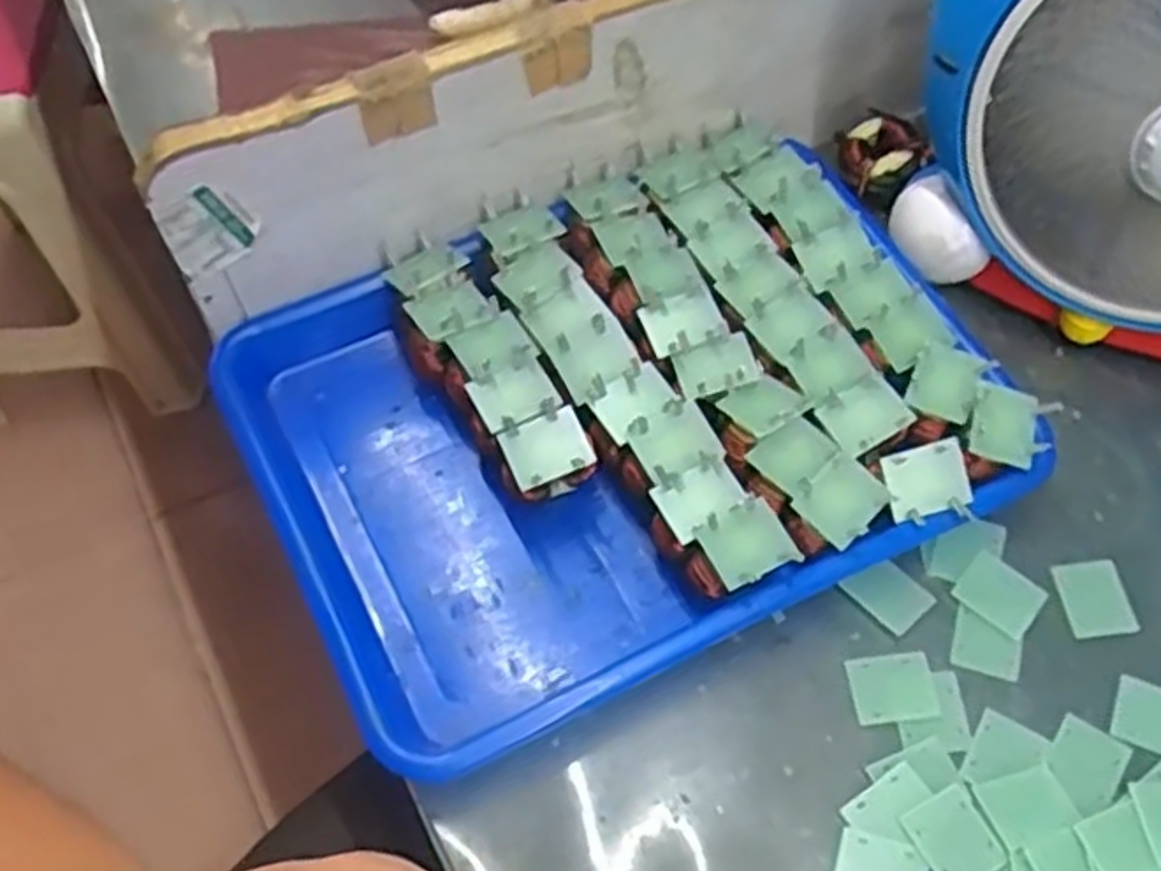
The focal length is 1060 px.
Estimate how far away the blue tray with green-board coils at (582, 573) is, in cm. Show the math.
Edges: (374, 748), (1042, 420)
True size ≈ 34.6 cm
Apparent size = sqrt((1042 - 374)^2 + (748 - 420)^2) = 744 px
Depth = focal length * true size / apparent size = 1060 * 34.6 / 744 = 49.3 cm
